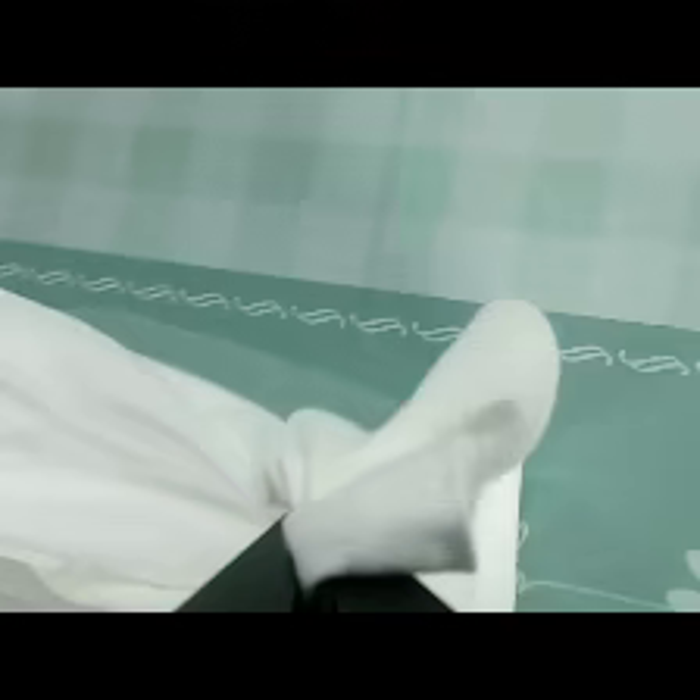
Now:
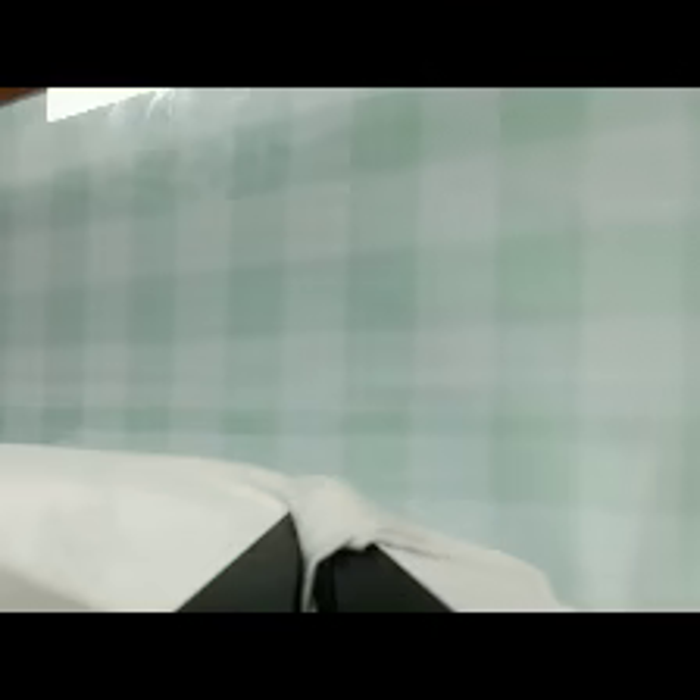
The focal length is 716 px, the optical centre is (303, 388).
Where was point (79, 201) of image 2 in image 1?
out of view
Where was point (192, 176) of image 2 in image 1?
out of view
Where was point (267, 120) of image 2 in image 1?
out of view
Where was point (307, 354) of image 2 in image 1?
out of view
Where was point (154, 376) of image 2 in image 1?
out of view
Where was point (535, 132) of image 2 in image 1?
out of view
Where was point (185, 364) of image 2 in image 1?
out of view
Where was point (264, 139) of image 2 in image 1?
out of view
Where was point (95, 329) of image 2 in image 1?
out of view
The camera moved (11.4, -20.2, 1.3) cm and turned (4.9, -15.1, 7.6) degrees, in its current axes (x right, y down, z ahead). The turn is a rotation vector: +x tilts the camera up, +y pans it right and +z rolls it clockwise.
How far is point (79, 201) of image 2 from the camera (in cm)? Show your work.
Match in image 1: out of view, so can't triangulate
Depth by eye ≈ 49.3 cm
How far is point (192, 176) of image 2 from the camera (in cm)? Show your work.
Match in image 1: out of view, so can't triangulate
Depth by eye ≈ 44.8 cm
